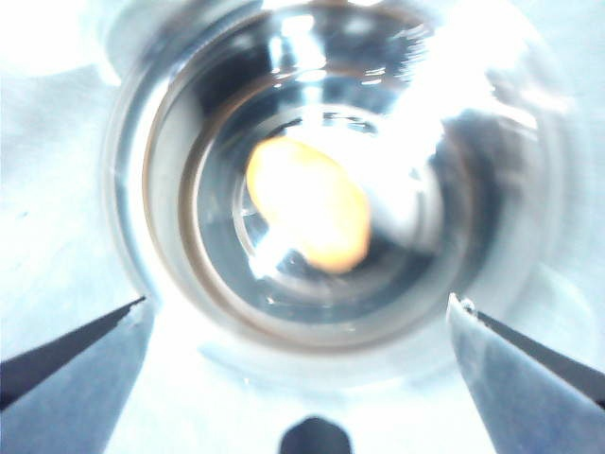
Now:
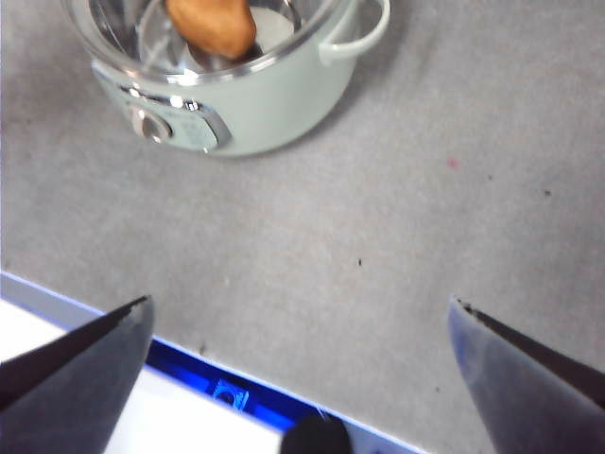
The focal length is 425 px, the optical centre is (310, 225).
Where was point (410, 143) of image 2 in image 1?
hidden
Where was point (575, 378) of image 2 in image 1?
on the gripper
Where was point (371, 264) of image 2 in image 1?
out of view
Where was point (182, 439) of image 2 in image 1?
out of view
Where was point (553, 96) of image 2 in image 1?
out of view
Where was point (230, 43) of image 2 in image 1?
[333, 268]
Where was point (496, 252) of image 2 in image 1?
out of view
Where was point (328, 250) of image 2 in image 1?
out of view
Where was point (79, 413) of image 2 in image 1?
on the gripper
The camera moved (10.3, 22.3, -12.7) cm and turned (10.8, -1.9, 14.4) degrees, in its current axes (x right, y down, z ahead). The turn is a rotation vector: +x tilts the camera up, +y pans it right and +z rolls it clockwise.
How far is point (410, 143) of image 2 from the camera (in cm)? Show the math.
Same point in image 1: hidden, so can't triangulate
Depth by eye ≈ 42.7 cm
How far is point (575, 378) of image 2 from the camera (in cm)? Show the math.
Same point in image 1: it moves with the camera, so can't triangulate
Depth by eye ≈ 8.7 cm
